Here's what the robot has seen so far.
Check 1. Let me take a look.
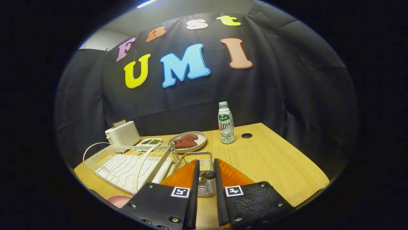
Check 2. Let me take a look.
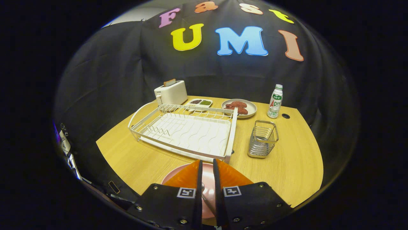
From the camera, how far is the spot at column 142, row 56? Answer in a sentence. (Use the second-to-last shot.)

It's 58.2 centimeters away.

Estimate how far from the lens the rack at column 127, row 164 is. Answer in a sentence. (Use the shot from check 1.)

The camera is 30.6 centimeters from the rack at column 127, row 164.

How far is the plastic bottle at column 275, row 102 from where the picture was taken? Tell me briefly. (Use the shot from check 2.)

Roughly 41.3 centimeters.

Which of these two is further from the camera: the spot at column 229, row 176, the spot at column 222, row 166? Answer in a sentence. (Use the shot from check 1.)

That would be the spot at column 222, row 166.

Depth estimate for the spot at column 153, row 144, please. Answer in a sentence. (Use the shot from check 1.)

That's 50.2 centimeters.

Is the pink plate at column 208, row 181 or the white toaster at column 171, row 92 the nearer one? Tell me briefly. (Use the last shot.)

The pink plate, it seems.

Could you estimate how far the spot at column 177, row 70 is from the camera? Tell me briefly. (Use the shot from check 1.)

58.1 centimeters, roughly.

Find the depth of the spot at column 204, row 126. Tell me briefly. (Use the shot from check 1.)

Close to 63.3 centimeters.

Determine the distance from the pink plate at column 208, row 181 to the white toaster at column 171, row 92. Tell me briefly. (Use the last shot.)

52.2 centimeters

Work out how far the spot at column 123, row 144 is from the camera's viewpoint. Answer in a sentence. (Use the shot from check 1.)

The spot at column 123, row 144 sits about 43.1 centimeters away.

